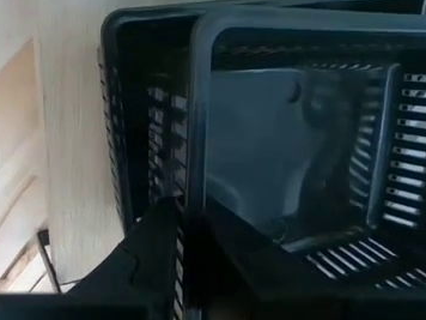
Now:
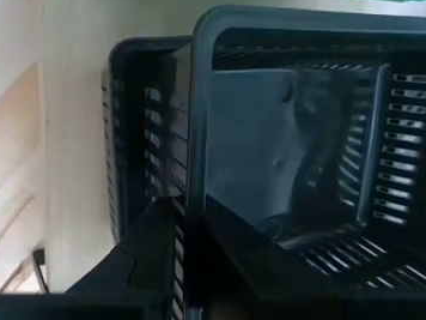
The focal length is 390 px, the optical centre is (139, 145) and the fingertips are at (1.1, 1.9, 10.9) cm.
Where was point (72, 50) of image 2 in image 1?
[68, 21]
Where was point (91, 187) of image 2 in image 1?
[94, 166]
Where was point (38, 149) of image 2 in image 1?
[38, 128]
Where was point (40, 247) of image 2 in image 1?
[44, 228]
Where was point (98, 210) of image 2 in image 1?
[103, 189]
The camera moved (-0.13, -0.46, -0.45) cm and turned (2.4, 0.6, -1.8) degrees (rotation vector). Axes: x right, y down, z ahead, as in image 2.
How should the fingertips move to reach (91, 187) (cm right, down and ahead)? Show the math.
Match in image 1: (94, 166)
Lens distortion: small
Corrected for the turn = (94, 166) rotated by (-2.4, -0.6, 1.8) degrees = (89, 181)
Disparity in y = 181 − 187 = -6 px, too small to triangulate
Depth ≈ 20.0 cm
Right of the camera = (x − centre x) × depth ÷ focal length = (91 − 139) × 20.0 ÷ 390 = -2.5 cm
Down from the camera = (y − centre y) × depth ÷ focal length = (187 − 145) × 20.0 ÷ 390 = 2.2 cm
From the fingertips = (right, down, depth) − fingertips = (-2.5, 2.2, 20.0) − (1.1, 1.9, 10.9) = (-3.6, 0.3, 9.1) cm
Between the fingers? no
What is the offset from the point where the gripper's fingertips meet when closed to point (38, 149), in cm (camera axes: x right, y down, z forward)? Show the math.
Match in image 1: (38, 128)
Lens distortion: small
Corrected for the turn = (38, 128) rotated by (-2.4, -0.6, 1.8) degrees = (34, 141)
Disparity in y = 141 − 149 = -8 px, too small to triangulate
Depth ≈ 22.5 cm
Right of the camera = (x − centre x) × depth ÷ focal length = (38 − 139) × 22.5 ÷ 390 = -5.8 cm
Down from the camera = (y − centre y) × depth ÷ focal length = (149 − 145) × 22.5 ÷ 390 = 0.2 cm
From the fingertips = (right, down, depth) − fingertips = (-5.8, 0.2, 22.5) − (1.1, 1.9, 10.9) = (-6.9, -1.7, 11.6) cm
Between the fingers? no
